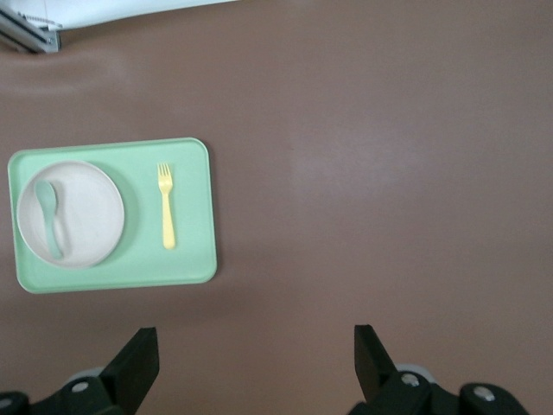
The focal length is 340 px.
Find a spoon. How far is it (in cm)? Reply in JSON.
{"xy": [48, 212], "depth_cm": 60.6}
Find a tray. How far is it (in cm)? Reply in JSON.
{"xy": [194, 260], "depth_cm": 61.6}
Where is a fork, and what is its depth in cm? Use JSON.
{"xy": [166, 207], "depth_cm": 61.6}
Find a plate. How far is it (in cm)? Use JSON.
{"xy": [91, 217], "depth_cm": 61.8}
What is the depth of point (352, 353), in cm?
61.3
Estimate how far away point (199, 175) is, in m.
0.61
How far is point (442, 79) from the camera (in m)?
0.60
